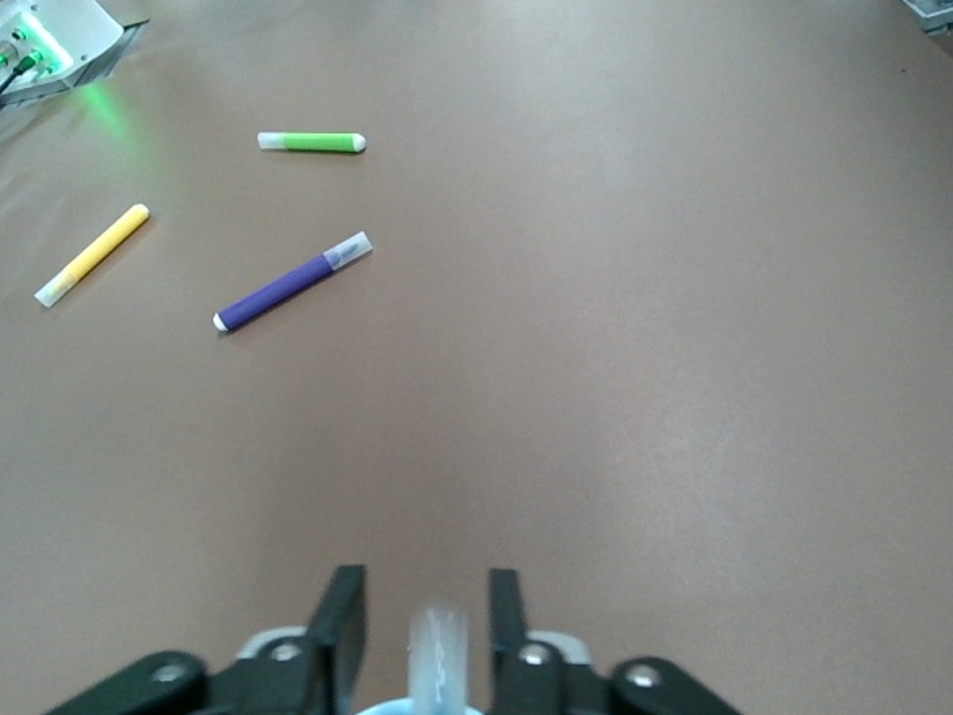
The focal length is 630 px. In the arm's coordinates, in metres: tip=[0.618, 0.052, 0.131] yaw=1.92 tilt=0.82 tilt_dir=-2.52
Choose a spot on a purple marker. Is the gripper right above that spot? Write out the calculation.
Purple marker: pixel (354, 248)
Going straight down, the gripper lands at: (535, 704)
Error right in the picture: about -0.114 m
Error up in the picture: about 0.322 m
Picture right, in the arm's axes = (cos(yaw), sin(yaw)) = (cos(1.92), sin(1.92)) = (-0.342, 0.940)
Picture up, in the arm's axes = (-sin(yaw), cos(yaw)) = (-0.940, -0.342)
Move = error right * picture right + error up * picture up = -0.114 * (-0.342, 0.940) + 0.322 * (-0.940, -0.342) = (-0.264, -0.217) m
New position = tip + move = (0.618, 0.052) + (-0.264, -0.217) = (0.354, -0.165) m
Length of the move = sqrt((-0.264)^2 + (-0.217)^2) = 0.342 m
Lined up (within 0.02 m)? 0.342 >= 0.02, so no
